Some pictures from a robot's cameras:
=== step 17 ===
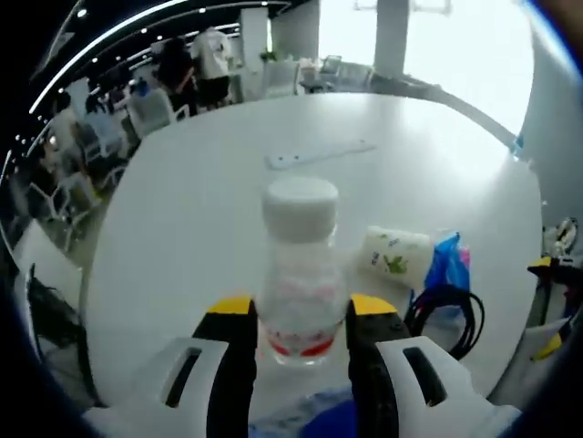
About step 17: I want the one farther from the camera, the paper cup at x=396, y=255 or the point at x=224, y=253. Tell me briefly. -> Farther: the point at x=224, y=253
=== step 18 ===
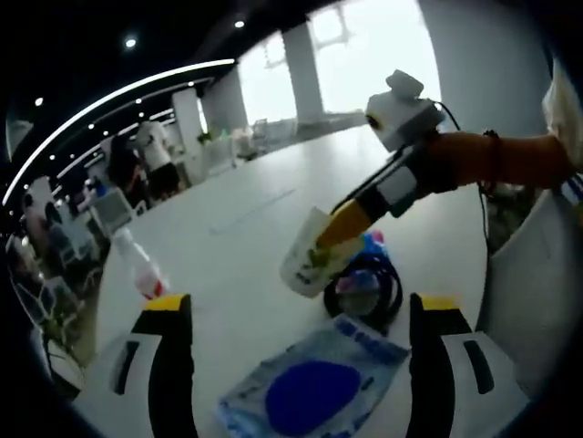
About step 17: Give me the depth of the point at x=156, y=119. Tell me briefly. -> Roughly 57.8in from the viewpoint.
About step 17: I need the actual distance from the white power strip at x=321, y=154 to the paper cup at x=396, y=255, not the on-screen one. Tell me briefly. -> Estimated: 11.9in.
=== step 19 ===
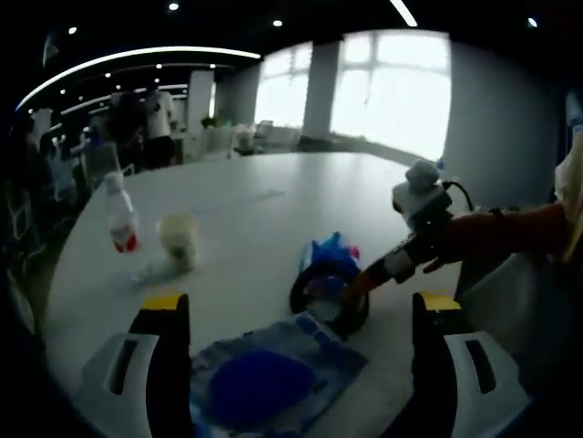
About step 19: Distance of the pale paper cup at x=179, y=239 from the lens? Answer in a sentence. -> It's 9.4in away.
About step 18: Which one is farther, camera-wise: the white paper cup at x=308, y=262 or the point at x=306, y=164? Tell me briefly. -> The point at x=306, y=164, I'd say.
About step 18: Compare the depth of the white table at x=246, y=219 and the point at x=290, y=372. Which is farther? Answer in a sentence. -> The white table at x=246, y=219 is farther.
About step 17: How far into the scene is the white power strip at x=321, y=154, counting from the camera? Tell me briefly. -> Close to 16.6in.
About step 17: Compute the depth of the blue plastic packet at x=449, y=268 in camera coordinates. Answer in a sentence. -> I'd say 7.7in.
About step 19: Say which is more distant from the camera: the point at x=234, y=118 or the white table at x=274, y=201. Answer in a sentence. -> The point at x=234, y=118 is more distant.
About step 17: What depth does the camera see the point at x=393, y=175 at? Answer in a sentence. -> It's roughly 14.8in from the lens.
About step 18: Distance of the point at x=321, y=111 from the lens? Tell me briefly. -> Around 104.9in.
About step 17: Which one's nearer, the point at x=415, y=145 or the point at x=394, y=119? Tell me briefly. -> the point at x=415, y=145
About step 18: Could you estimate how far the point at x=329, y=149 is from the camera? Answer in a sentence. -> That's 41.6in.
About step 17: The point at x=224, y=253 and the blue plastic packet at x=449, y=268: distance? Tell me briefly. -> Estimated: 12.3in.
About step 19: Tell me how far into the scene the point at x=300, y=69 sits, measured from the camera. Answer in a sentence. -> It's about 112.0in away.
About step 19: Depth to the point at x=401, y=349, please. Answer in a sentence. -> The camera is 7.1in from the point at x=401, y=349.
